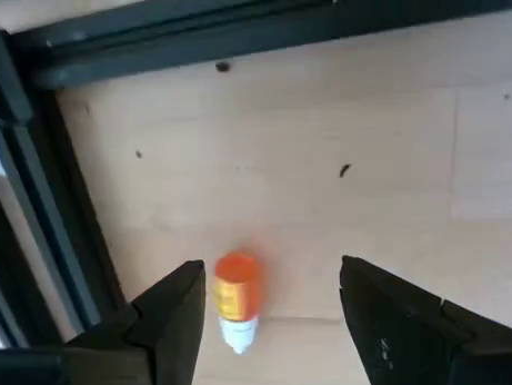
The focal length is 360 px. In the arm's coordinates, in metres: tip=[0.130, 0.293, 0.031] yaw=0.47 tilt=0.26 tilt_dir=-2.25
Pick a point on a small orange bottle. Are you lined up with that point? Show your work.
Small orange bottle: at (239, 268)
Spot straight below the gripper: (283, 215)
Error right in the picture ≈ -0.016 m
Error up in the picture ≈ -0.023 m
Picture right, in the arm's axes = (cos(yaw), sin(yaw)) = (cos(0.47), sin(0.47)) = (0.892, 0.453)
Picture up, in the arm's axes = (-sin(yaw), cos(yaw)) = (-0.453, 0.892)
Move = error right * picture right + error up * picture up = -0.016 * (0.892, 0.453) + (-0.023) * (-0.453, 0.892) = (-0.004, -0.028) m
Goal = tip + move = (0.130, 0.293) + (-0.004, -0.028) = (0.126, 0.265) m
Length of the move = sqrt((-0.004)^2 + (-0.028)^2) = 0.028 m
Lined up (within 0.02 m)? 0.028 >= 0.02, so no
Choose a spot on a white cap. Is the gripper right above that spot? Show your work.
White cap: at (239, 329)
Spot straight below the gripper: (283, 215)
Error right in the picture ≈ -0.014 m
Error up in the picture ≈ -0.050 m
Picture right, in the arm's axes = (cos(yaw), sin(yaw)) = (cos(0.47), sin(0.47)) = (0.892, 0.453)
Picture up, in the arm's axes = (-sin(yaw), cos(yaw)) = (-0.453, 0.892)
Move = error right * picture right + error up * picture up = -0.014 * (0.892, 0.453) + (-0.050) * (-0.453, 0.892) = (0.010, -0.051) m
Goal = tip + move = (0.130, 0.293) + (0.010, -0.051) = (0.140, 0.242) m
Length of the move = sqrt(0.010^2 + (-0.051)^2) = 0.052 m
Lined up (within 0.02 m)? 0.052 >= 0.02, so no
